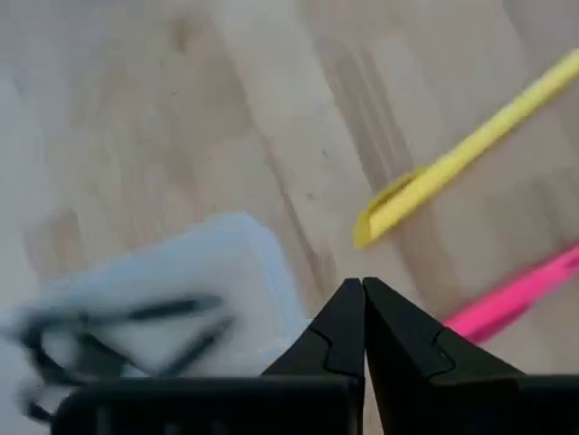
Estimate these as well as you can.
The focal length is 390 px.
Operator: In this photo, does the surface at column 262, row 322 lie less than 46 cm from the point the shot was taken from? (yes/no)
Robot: yes
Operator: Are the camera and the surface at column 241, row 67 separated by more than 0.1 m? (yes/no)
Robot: yes
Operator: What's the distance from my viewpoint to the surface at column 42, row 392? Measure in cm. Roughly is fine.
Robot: 26 cm
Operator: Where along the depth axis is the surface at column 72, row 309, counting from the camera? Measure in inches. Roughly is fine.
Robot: 10 in
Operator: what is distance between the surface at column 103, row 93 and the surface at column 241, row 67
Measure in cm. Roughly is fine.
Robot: 10 cm
